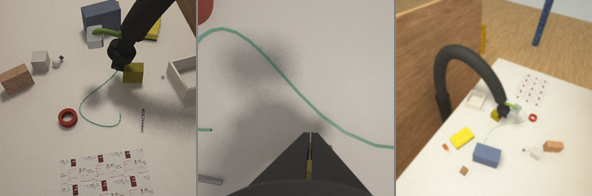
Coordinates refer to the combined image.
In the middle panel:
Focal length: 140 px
Q1. Alignment to the drill bit seen at column 204, row 179, two components please: lateral and vertical. No need to be exact. Reply in plain English.
A1. The planar move that aligns the end effector with the drill bit seen at column 204, row 179 is 130 mm to the left and 90 mm down.

Q2. Compute the depth of the drill bit seen at column 204, row 179 in camera coordinates. No need to be exact. Reply in plain English.
A2. In this image, the depth of the drill bit seen at column 204, row 179 is roughly 165 mm.

